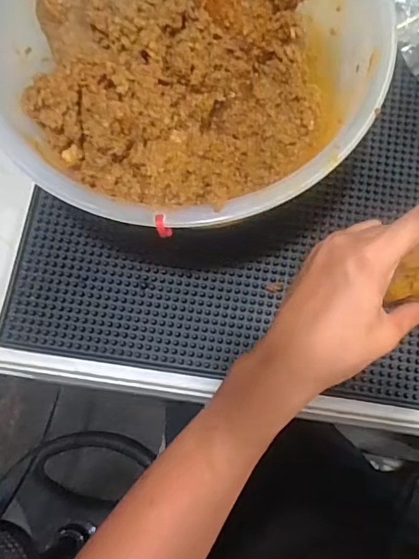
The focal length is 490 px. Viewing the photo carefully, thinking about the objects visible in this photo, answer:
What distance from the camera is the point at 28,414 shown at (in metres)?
1.091

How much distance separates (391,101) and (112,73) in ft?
0.707

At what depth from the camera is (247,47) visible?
0.367 meters

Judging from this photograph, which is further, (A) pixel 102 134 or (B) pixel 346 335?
(A) pixel 102 134

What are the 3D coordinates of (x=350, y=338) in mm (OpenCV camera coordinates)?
(83, 35, 276)

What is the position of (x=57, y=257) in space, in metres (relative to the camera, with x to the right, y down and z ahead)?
(-0.110, -0.015, 0.383)

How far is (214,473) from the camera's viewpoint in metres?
0.286

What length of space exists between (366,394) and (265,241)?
135mm

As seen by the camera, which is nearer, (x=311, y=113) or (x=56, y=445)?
(x=311, y=113)

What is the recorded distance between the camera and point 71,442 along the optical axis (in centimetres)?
104.5

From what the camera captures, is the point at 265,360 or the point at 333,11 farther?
the point at 333,11

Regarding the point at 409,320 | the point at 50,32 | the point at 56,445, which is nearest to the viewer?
the point at 409,320

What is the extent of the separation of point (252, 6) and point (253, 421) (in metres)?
0.278

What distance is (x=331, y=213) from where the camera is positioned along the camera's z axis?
37.1 centimetres

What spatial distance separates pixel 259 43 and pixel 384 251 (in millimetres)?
193

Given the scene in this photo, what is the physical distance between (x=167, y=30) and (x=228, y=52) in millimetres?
44

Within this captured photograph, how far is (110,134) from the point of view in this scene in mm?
332

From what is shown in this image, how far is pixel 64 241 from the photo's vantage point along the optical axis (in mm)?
386

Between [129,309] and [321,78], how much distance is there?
221mm

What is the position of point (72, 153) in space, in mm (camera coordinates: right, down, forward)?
(-86, -80, 340)

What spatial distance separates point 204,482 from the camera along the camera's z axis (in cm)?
28.8

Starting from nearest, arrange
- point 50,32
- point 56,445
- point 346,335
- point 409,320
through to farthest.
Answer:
point 346,335, point 409,320, point 50,32, point 56,445

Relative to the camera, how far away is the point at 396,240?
0.273 m
